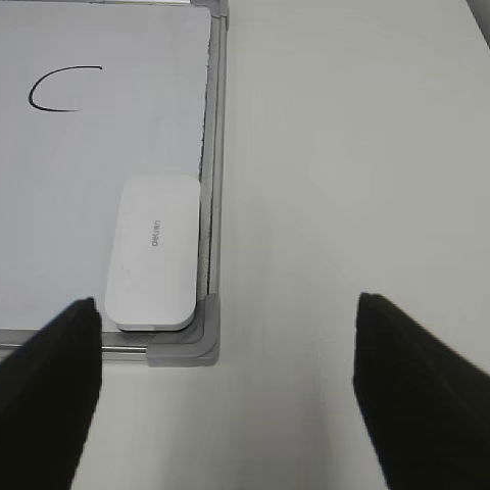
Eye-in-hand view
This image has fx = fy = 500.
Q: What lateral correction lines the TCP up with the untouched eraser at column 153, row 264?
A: Probably 4.7 cm left.
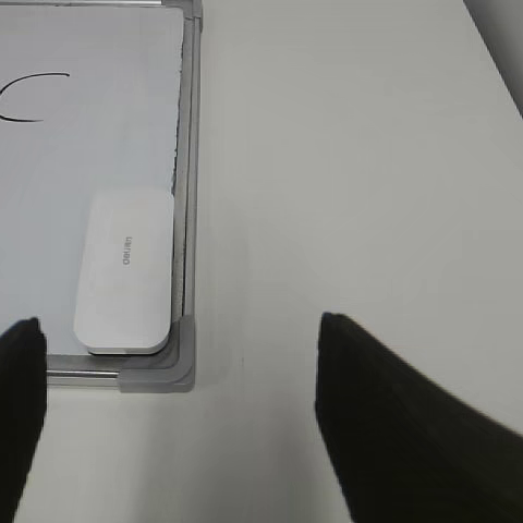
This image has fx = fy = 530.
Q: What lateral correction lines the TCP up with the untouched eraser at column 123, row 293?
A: Probably 3.3 cm left.
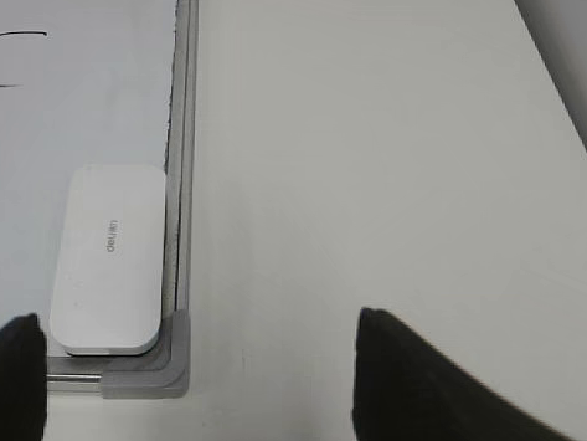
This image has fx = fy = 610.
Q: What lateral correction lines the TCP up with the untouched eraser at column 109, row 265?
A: Probably 4.8 cm left.
